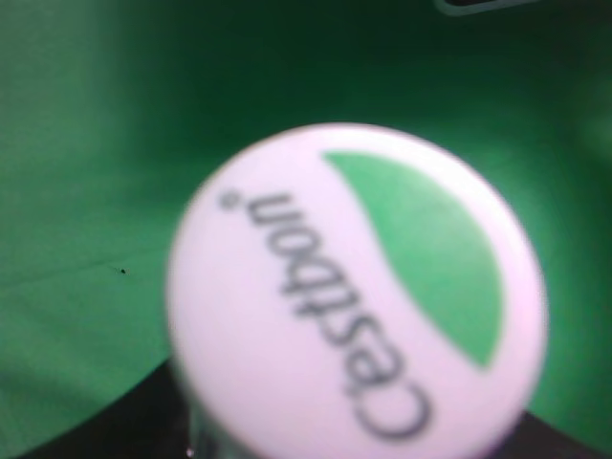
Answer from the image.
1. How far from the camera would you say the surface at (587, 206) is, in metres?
I'd estimate 0.364 m.
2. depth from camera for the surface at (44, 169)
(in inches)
The depth is 15.5 in.
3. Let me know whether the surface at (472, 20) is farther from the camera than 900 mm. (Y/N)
N.
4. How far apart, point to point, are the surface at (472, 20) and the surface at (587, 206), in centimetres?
19.5 cm or so.
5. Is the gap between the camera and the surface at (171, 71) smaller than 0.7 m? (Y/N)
Y.
